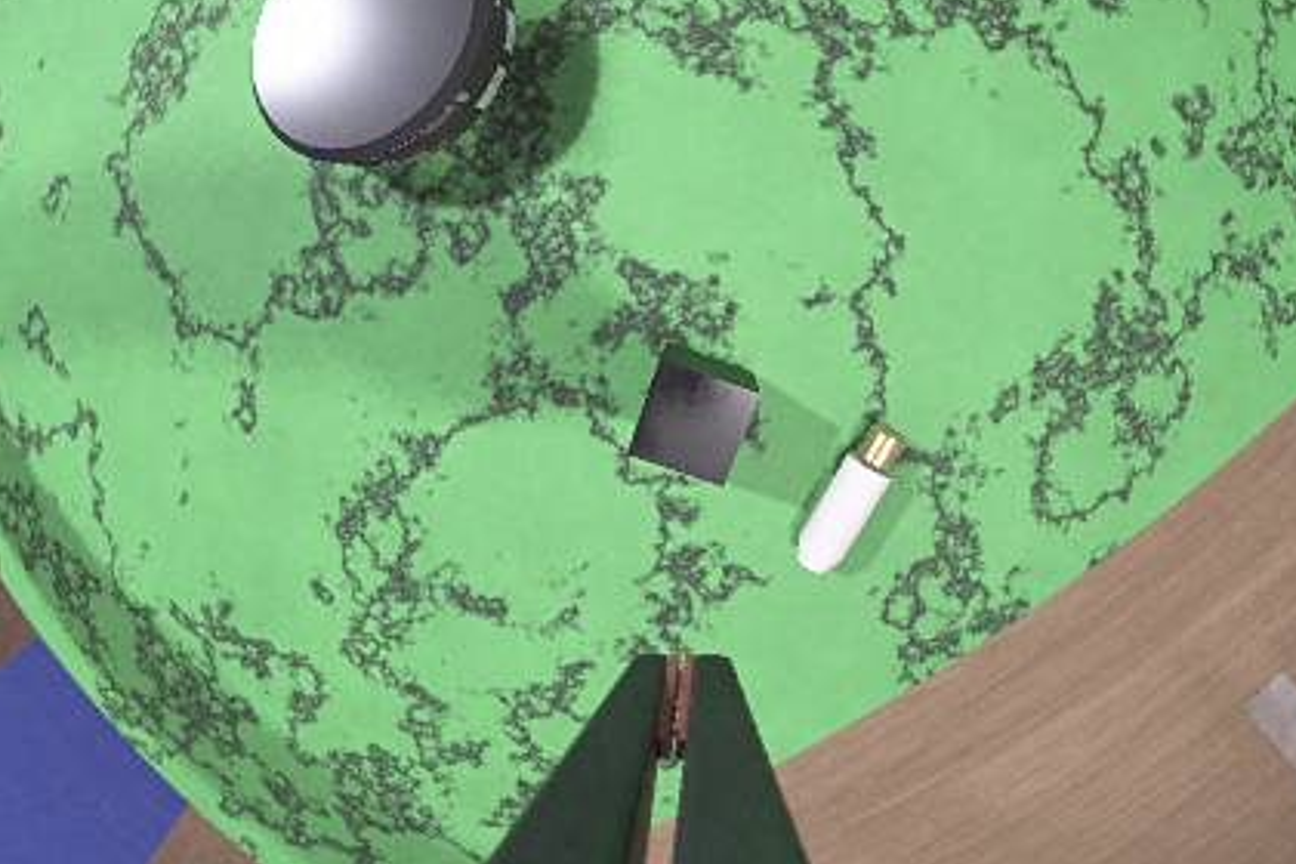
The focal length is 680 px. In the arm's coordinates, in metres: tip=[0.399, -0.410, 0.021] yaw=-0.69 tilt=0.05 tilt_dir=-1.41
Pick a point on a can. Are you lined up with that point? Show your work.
Can: at (384, 38)
Going straight down, the gripper lands at: (695, 453)
Offset right in the picture ≈ -0.088 m
Offset up in the picture ≈ 0.139 m
Picture right, in the arm's axes = (cos(yaw), sin(yaw)) = (cos(-0.69), sin(-0.69)) = (0.771, -0.637)
Picture up, in the arm's axes = (-sin(yaw), cos(yaw)) = (0.637, 0.771)
Move = offset right * picture right + offset up * picture up = -0.088 * (0.771, -0.637) + 0.139 * (0.637, 0.771) = (0.021, 0.163) m
Goal = tip + move = (0.399, -0.410) + (0.021, 0.163) = (0.420, -0.247) m
Distance to move = sqrt(0.021^2 + 0.163^2) = 0.164 m
Lined up (within 0.02 m)? 0.164 >= 0.02, so no
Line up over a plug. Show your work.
Plug: at (850, 498)
Going straight down, the gripper lands at: (695, 453)
Offset right in the picture ≈ 0.052 m
Offset up in the picture ≈ -0.011 m
Picture right, in the arm's axes = (cos(yaw), sin(yaw)) = (cos(-0.69), sin(-0.69)) = (0.771, -0.637)
Picture up, in the arm's axes = (-sin(yaw), cos(yaw)) = (0.637, 0.771)
Move = offset right * picture right + offset up * picture up = 0.052 * (0.771, -0.637) + (-0.011) * (0.637, 0.771) = (0.033, -0.042) m
Goal = tip + move = (0.399, -0.410) + (0.033, -0.042) = (0.432, -0.452) m
Distance to move = sqrt(0.033^2 + (-0.042)^2) = 0.053 m
Lined up already (within 0.02 m)? 0.053 >= 0.02, so no
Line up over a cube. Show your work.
Cube: at (695, 415)
Going straight down, the gripper lands at: (695, 453)
Offset right in the picture ≈ 0.001 m
Offset up in the picture ≈ 0.022 m
Picture right, in the arm's axes = (cos(yaw), sin(yaw)) = (cos(-0.69), sin(-0.69)) = (0.771, -0.637)
Picture up, in the arm's axes = (-sin(yaw), cos(yaw)) = (0.637, 0.771)
Move = offset right * picture right + offset up * picture up = 0.001 * (0.771, -0.637) + 0.022 * (0.637, 0.771) = (0.015, 0.016) m
Goal = tip + move = (0.399, -0.410) + (0.015, 0.016) = (0.414, -0.394) m
Distance to move = sqrt(0.015^2 + 0.016^2) = 0.022 m
Lined up already (within 0.02 m)? 0.022 >= 0.02, so no
